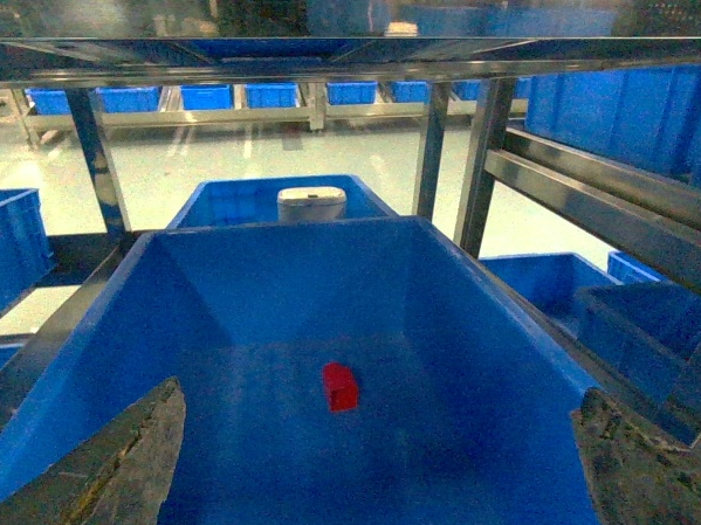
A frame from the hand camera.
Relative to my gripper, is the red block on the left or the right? left
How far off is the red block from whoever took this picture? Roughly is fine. 52 centimeters
